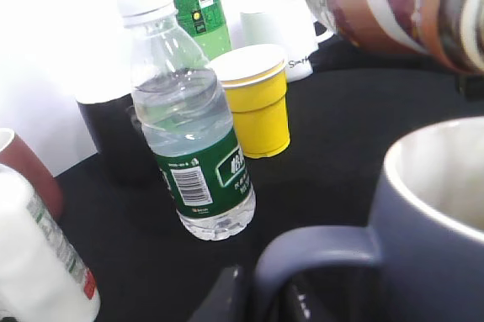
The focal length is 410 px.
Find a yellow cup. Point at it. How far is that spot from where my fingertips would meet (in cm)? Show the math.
Where the fingertips would meet: pixel (261, 309), depth ≈ 12.0 cm
Yellow cup: pixel (256, 102), depth ≈ 34.6 cm
Forward = object depth - fingertip depth = 34.6 - 12.0 = 22.6 cm
Right of the fingertips ≈ 0.1 cm
Down from the fingertips ≈ -10.7 cm
Total distance = √(forward² + right² + down²) = √(22.6² + 0.1² + (-10.7)²) = 25.0 cm
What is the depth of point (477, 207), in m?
0.121
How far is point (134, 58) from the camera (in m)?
0.248
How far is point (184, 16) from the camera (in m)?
0.409
